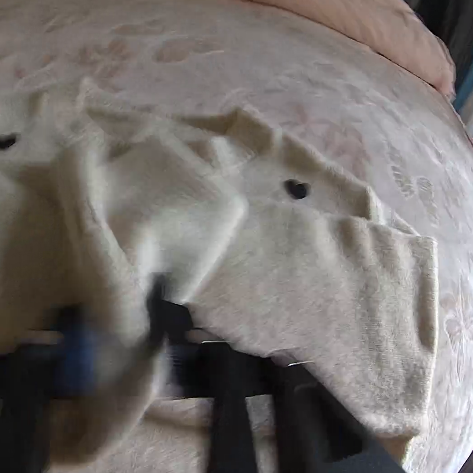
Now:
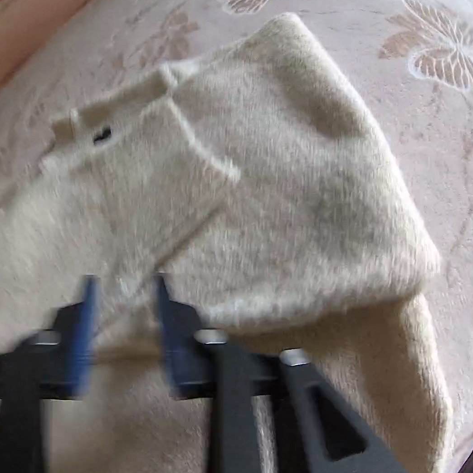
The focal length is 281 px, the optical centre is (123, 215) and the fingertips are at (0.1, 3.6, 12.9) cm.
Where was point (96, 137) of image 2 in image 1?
[285, 181]
